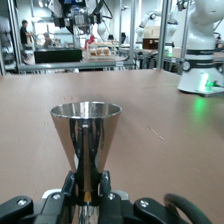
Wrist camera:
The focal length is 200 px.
- depth order pixel column 60, row 54 vs the steel jigger near column 85, row 138 - farther: Pixel column 60, row 54.
- closest between pixel column 47, row 94 and pixel column 33, row 207: Pixel column 33, row 207.
- pixel column 29, row 179 depth value: 34.8 cm.
